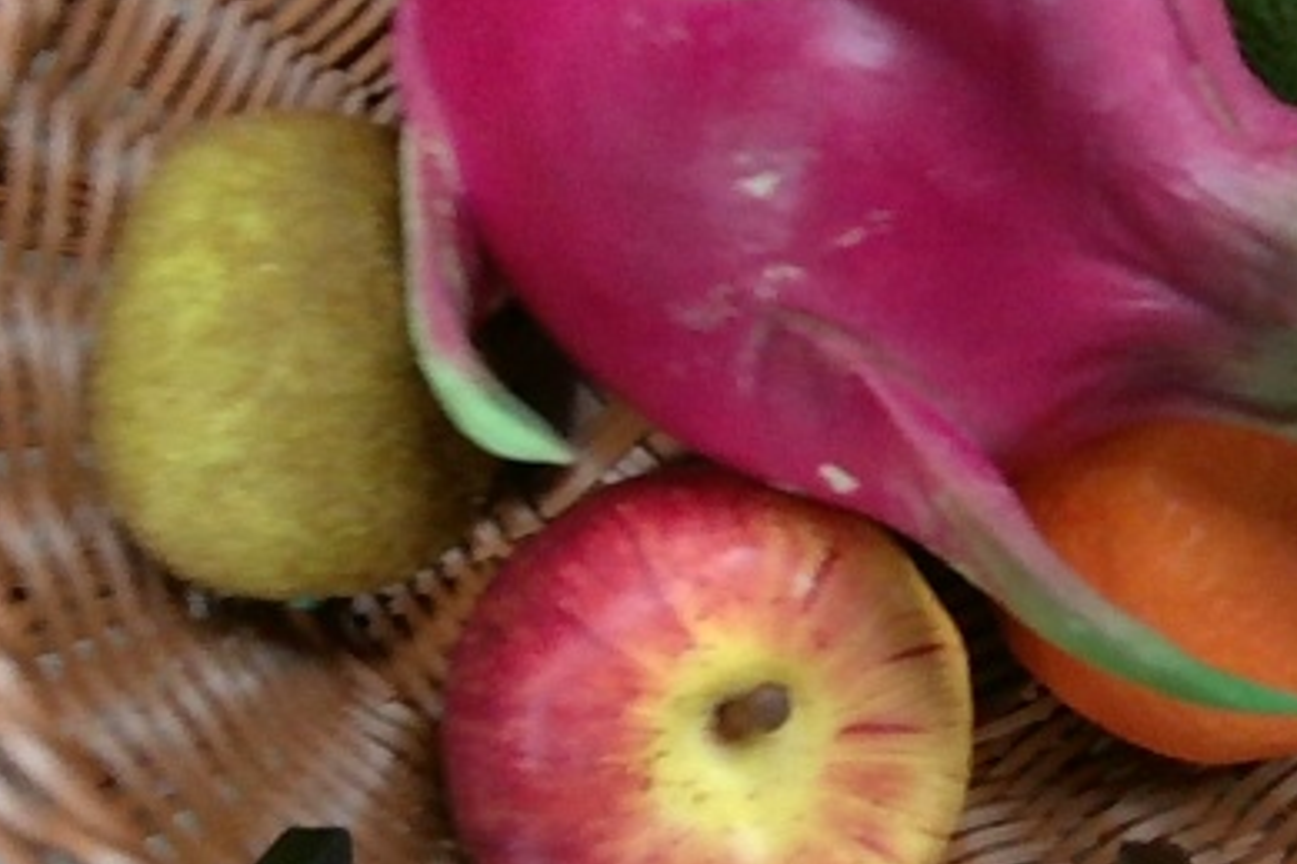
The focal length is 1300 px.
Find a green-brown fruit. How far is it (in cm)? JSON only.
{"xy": [271, 351], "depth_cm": 16.2}
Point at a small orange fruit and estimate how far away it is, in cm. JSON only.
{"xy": [1261, 582], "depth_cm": 16.9}
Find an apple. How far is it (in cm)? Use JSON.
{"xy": [708, 735], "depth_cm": 16.2}
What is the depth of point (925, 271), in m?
0.14
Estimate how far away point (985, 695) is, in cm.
22.6
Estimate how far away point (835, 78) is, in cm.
13.1
